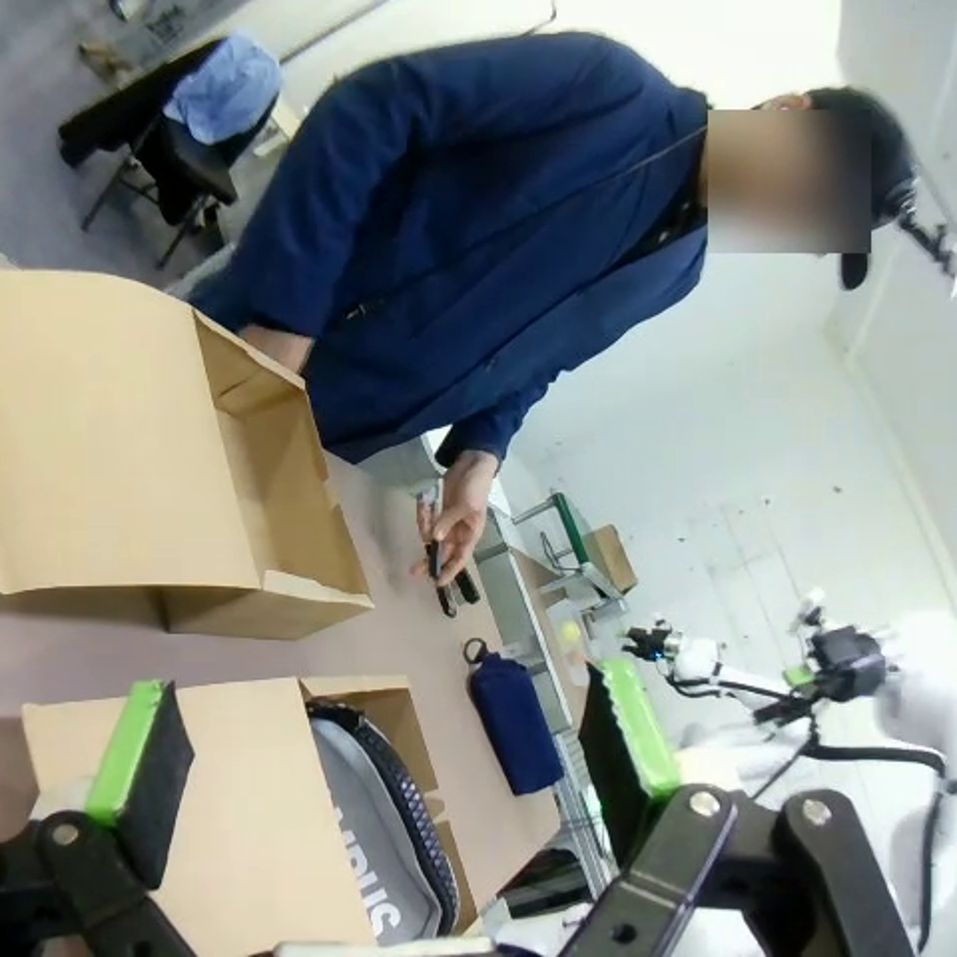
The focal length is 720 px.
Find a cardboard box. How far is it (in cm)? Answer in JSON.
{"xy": [146, 449], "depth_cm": 44.8}
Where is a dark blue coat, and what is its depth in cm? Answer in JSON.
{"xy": [457, 204], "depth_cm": 73.8}
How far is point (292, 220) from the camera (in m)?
0.671
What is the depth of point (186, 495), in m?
0.455
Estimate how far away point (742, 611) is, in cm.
311.4
